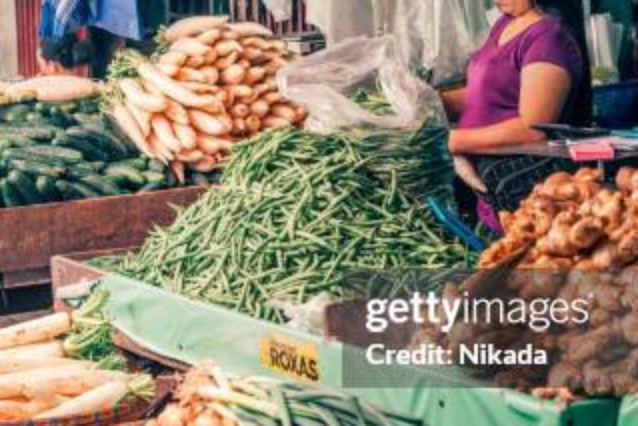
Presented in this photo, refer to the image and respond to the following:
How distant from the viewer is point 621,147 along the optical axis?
14.7 ft

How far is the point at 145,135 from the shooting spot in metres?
7.27

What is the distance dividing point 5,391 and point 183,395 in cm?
85

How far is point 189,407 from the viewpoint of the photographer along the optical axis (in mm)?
3859

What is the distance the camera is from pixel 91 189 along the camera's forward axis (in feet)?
22.7

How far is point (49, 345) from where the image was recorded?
5232mm

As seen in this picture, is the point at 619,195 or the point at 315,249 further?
the point at 315,249

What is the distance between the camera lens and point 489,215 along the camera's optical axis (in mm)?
5344

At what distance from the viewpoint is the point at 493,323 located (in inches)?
150

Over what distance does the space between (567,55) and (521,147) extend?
701 millimetres

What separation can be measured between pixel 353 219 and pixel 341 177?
10.5 inches

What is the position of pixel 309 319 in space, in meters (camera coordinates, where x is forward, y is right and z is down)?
(4.32, -0.03, 0.33)

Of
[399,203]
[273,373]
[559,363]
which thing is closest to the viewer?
[559,363]

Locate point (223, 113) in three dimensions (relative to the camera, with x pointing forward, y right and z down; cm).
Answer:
(708, -49, -51)

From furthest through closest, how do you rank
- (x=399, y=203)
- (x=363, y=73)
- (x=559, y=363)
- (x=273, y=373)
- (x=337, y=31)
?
(x=337, y=31), (x=363, y=73), (x=399, y=203), (x=273, y=373), (x=559, y=363)

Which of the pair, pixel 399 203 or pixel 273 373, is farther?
pixel 399 203

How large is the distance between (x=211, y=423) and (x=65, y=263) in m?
2.66

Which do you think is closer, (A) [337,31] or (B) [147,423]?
(B) [147,423]

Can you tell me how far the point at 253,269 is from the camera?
192 inches

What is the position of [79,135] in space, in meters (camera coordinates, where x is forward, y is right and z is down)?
(7.28, -1.26, -0.41)

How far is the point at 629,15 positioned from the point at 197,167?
2654mm

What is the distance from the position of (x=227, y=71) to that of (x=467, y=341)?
12.0 feet

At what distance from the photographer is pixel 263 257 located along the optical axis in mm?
4891
